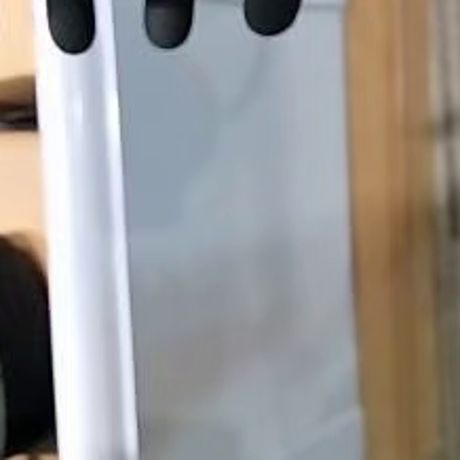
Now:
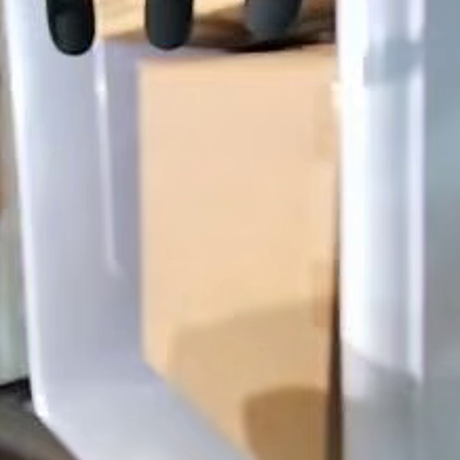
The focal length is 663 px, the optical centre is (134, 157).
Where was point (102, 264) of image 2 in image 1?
out of view
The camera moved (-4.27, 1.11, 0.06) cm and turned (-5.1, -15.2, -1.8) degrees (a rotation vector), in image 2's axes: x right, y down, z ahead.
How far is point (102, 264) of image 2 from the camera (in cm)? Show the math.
Same point in image 1: out of view, so can't triangulate
Depth by eye ≈ 60.7 cm
